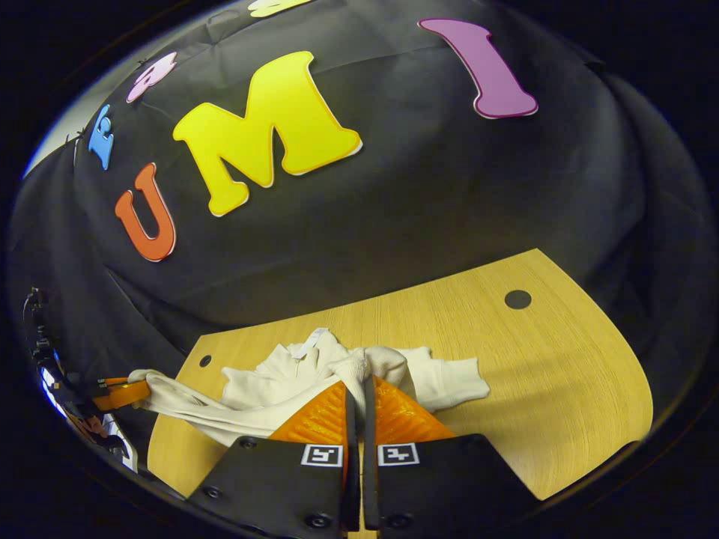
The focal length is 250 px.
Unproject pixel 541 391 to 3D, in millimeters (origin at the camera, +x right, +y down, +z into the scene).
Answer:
(275, 205, 240)

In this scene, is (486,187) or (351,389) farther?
(486,187)

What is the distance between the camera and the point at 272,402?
386mm

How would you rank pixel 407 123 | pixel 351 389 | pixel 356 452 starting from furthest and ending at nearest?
pixel 407 123, pixel 351 389, pixel 356 452

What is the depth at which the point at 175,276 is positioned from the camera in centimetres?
60.2

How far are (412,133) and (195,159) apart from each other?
46.9 centimetres

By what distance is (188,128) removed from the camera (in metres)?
0.35

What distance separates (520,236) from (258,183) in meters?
0.61

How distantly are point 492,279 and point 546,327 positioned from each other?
201 mm

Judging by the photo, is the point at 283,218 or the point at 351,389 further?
the point at 283,218

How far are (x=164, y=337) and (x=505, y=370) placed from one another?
1.23 m

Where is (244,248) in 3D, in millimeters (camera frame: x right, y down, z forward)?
(-276, -58, 535)

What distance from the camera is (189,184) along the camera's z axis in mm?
441

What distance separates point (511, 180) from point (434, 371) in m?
0.45

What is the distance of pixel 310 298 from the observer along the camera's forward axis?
2.036ft

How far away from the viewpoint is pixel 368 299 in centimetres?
62.0

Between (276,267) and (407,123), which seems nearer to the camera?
(407,123)

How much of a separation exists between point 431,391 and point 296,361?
29.9 centimetres

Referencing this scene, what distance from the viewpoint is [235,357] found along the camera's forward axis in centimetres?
59.0

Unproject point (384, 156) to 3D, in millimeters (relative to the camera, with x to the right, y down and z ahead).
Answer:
(46, -239, 402)

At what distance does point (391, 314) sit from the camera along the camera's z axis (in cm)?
54.6

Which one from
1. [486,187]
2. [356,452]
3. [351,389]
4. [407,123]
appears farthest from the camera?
[486,187]

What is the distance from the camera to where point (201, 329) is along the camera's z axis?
29.06 inches
